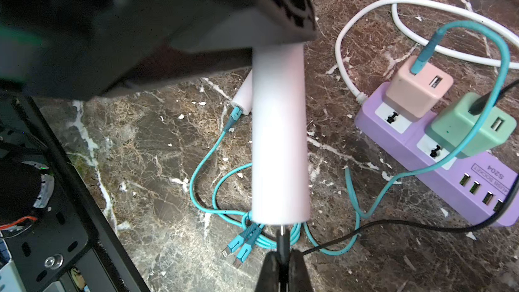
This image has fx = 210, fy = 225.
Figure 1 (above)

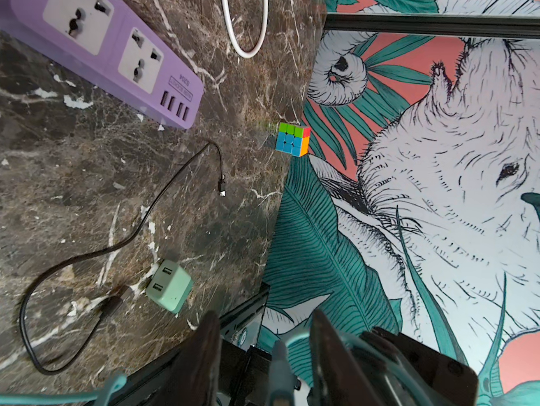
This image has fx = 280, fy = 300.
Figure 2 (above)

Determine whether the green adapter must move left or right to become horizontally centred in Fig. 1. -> Left.
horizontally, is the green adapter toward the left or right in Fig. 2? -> Left.
